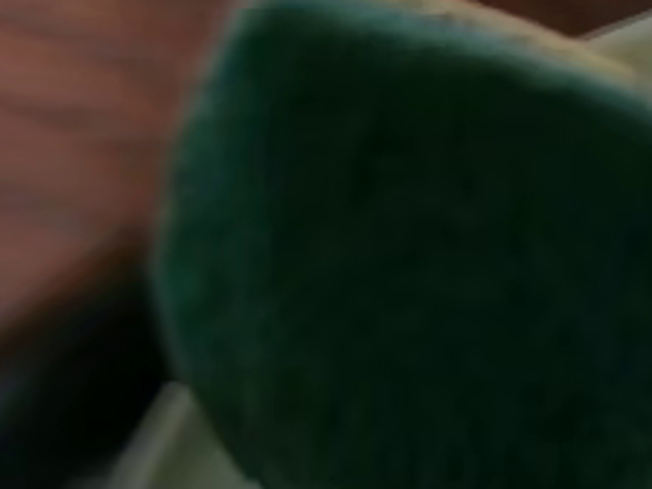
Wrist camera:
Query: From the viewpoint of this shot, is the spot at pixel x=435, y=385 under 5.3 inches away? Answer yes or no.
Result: Yes.
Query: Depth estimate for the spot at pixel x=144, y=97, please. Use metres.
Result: Around 0.128 metres.
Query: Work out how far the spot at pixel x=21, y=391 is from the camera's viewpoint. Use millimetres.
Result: Around 117 millimetres.
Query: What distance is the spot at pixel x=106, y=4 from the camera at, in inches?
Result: Around 5.1 inches.
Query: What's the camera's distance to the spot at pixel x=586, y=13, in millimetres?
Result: Around 131 millimetres.
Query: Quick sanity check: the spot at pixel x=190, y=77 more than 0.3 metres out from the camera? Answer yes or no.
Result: No.
